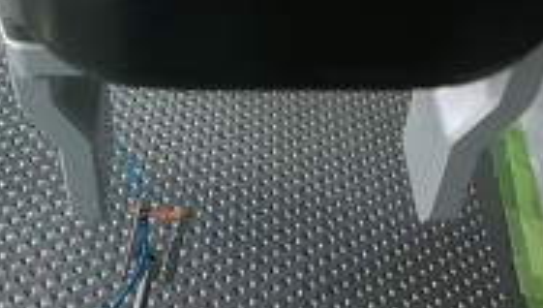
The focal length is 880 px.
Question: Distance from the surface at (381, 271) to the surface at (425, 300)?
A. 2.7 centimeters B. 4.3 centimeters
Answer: B

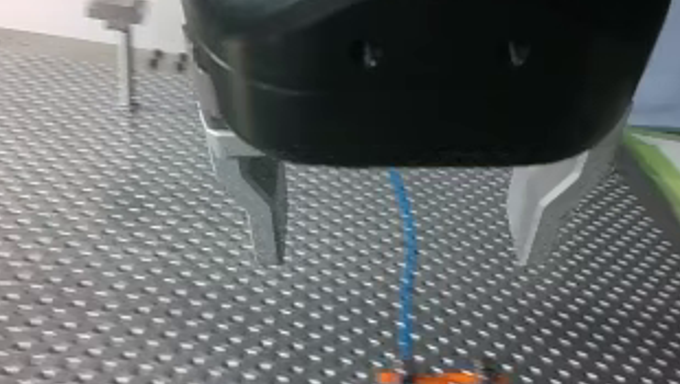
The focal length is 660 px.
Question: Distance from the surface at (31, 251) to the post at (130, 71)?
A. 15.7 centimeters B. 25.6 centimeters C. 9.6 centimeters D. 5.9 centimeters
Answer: B

